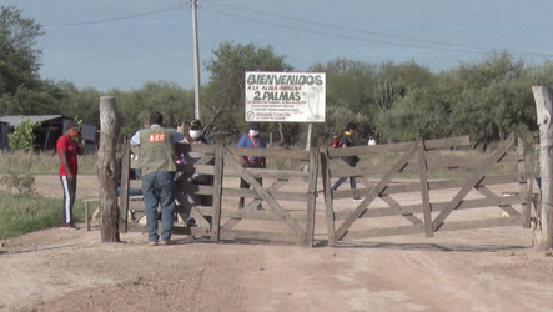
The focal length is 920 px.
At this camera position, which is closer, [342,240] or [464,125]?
[342,240]

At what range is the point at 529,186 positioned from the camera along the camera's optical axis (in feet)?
42.6

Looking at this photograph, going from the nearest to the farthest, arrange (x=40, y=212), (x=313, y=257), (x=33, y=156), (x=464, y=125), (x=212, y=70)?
(x=313, y=257) < (x=40, y=212) < (x=33, y=156) < (x=464, y=125) < (x=212, y=70)

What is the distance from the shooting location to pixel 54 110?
7265 centimetres

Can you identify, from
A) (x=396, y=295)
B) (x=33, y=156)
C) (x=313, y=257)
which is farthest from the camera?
(x=33, y=156)

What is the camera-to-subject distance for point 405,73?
247 ft

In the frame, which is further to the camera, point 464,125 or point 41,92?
point 41,92

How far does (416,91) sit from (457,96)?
4.56 metres

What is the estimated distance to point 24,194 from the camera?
22775mm

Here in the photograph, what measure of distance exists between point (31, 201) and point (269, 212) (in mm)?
8967

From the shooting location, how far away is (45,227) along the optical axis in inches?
676

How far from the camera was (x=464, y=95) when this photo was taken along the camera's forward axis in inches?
2121

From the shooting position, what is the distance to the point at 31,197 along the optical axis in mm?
21885

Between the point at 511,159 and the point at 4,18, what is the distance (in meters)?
64.4

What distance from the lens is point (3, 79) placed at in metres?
69.8

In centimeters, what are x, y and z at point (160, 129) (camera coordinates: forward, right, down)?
(1300, -163, -38)

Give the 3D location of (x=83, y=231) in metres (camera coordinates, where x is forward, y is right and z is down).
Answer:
(15.43, -3.22, 1.26)

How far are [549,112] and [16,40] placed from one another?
6451cm

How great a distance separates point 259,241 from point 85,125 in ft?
144

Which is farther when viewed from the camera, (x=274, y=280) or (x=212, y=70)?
(x=212, y=70)

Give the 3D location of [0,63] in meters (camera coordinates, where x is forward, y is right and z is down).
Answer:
(68.24, -20.25, -6.83)

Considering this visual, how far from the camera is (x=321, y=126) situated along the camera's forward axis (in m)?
61.3

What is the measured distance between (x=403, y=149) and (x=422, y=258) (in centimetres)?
182
